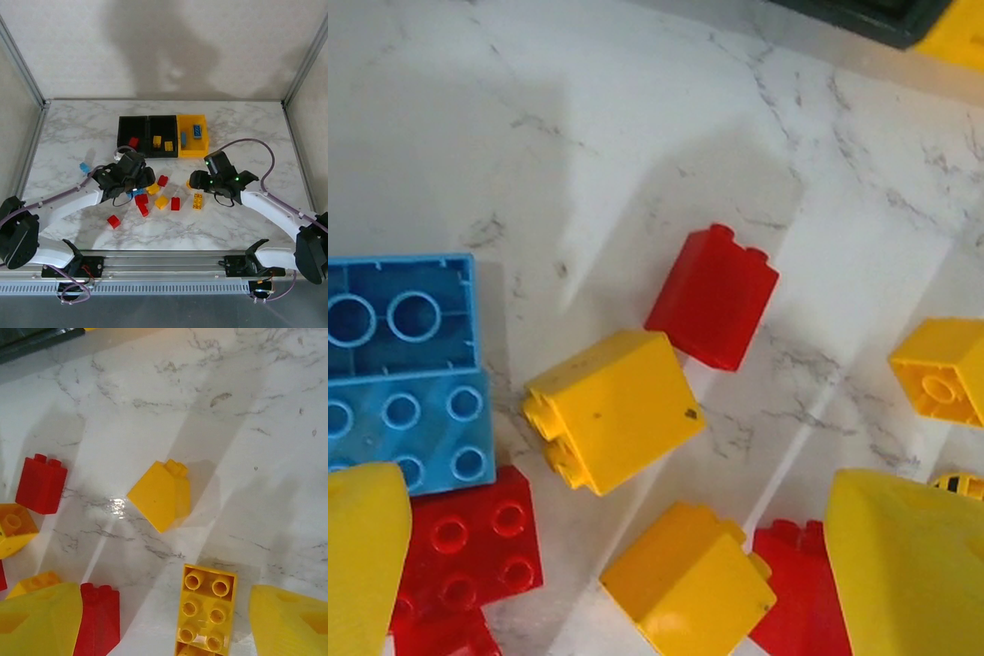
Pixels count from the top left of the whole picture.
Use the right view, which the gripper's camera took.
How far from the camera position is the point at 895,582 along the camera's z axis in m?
0.07

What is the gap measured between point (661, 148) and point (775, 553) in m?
0.15

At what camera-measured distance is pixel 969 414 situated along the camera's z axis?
0.24 meters

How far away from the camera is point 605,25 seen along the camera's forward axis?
19.1 cm

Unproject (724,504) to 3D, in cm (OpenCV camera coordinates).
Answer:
(2.5, 6.4, 21.8)

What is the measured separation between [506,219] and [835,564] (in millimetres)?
133

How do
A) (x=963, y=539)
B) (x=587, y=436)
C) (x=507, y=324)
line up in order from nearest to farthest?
1. (x=963, y=539)
2. (x=587, y=436)
3. (x=507, y=324)

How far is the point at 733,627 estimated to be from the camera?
18.3cm

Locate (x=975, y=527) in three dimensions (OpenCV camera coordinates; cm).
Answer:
(3.9, 2.4, 7.5)

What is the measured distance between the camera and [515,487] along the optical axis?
0.534 feet

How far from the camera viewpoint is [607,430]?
0.532 ft

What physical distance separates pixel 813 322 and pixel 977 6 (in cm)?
12.1

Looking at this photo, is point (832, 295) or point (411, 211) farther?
point (832, 295)

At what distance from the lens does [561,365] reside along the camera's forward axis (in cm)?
18.2

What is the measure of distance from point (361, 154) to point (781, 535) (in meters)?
0.19

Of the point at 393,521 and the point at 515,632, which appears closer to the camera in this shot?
the point at 393,521

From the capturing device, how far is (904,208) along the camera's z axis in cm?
25.4
